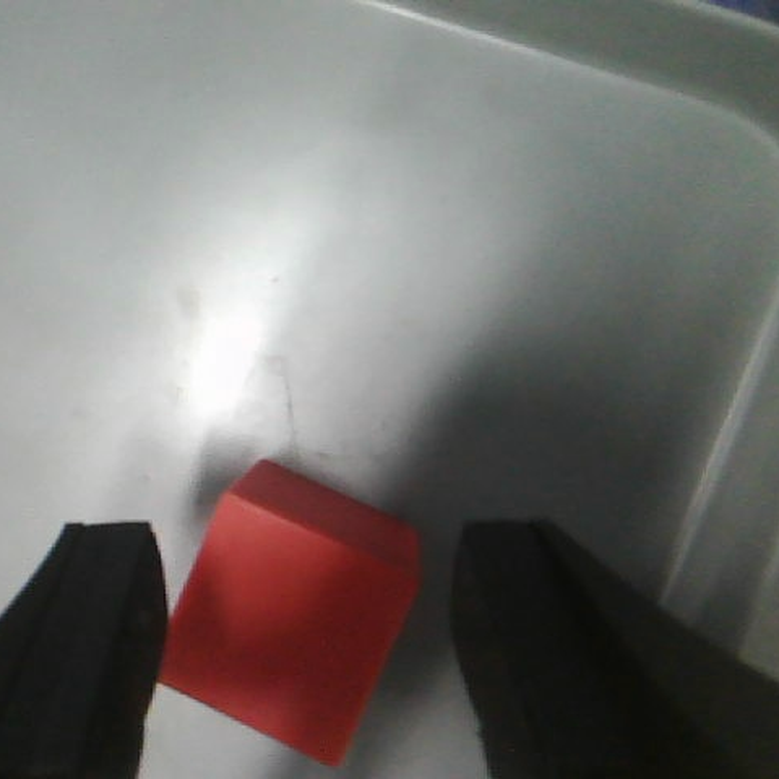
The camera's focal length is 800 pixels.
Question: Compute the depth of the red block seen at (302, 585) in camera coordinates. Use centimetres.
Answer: 13.1 centimetres

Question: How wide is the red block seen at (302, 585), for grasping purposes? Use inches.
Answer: 1.3 inches

